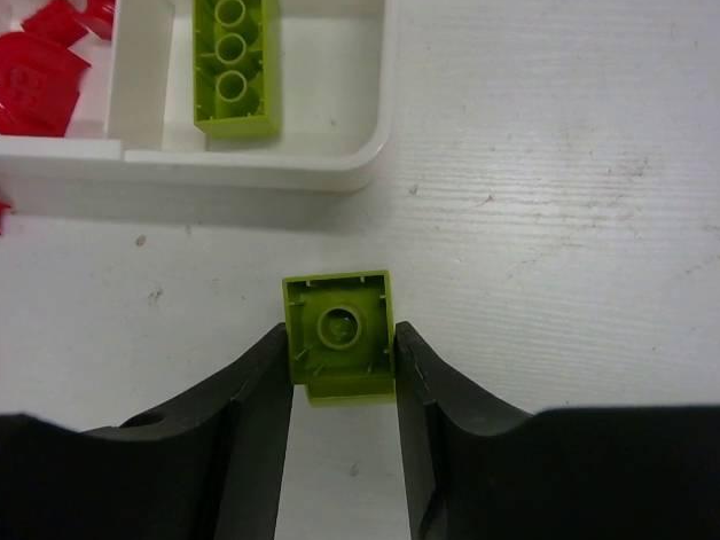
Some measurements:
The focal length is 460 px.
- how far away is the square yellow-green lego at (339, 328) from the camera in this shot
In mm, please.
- roughly 138 mm
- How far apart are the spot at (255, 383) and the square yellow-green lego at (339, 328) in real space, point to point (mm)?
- roughly 48 mm
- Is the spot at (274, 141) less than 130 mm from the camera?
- nope
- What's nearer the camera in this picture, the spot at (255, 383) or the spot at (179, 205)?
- the spot at (255, 383)
